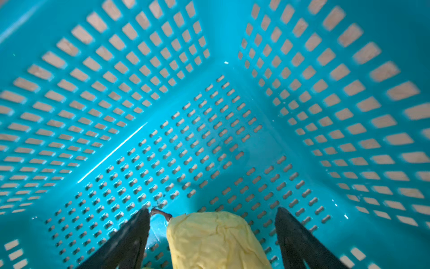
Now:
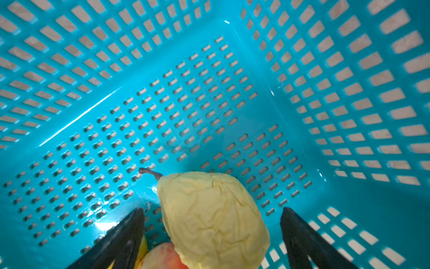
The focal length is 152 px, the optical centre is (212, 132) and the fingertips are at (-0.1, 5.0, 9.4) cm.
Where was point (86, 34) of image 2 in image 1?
[103, 99]
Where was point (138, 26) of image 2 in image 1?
[146, 83]
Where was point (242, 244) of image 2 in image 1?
out of view
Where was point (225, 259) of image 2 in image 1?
out of view
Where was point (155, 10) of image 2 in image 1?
[159, 68]
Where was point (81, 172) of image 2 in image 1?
[104, 209]
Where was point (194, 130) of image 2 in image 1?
[202, 166]
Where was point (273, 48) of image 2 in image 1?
[271, 85]
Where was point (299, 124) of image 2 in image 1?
[308, 155]
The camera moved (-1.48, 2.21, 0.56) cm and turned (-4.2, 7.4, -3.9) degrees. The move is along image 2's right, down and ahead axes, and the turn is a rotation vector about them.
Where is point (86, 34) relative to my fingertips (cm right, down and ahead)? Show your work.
In image 1: (103, 99)
Lens distortion: small, but non-square pixels can throw off triangulation
Depth by eye ≈ 10.1 cm
Right of the camera ≈ -8.4 cm
Down from the camera ≈ -6.1 cm
Offset = (right, down, depth) − fingertips = (-8.4, -6.1, 10.1) − (-0.1, 5.0, 9.4) = (-8.3, -11.1, 0.7) cm
If I closed now, would that point be between the fingertips? no
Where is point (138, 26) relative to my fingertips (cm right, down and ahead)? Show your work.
In image 1: (146, 83)
Lens distortion: small
With the camera's turn undone = (146, 83) rotated by (4.2, -7.4, 3.9) degrees = (123, 61)
Parallax in y = 61 − 26 = 35 px
Pixels from centre = 61 − 132 = -71 px
Depth = (focal length × move down − pixels from centre × move ahead) ÷ parallax = (152 × 2.21 − (-71) × 0.56) ÷ 35 = (335.92 − (-39.76)) ÷ 35 = 375.68 ÷ 35 = 10.7 cm
Right of the camera ≈ -5.2 cm
Down from the camera ≈ -7.0 cm
Offset = (right, down, depth) − fingertips = (-5.2, -7.0, 10.7) − (-0.1, 5.0, 9.4) = (-5.1, -12.0, 1.3) cm
If I closed now, would that point be between the fingertips? no
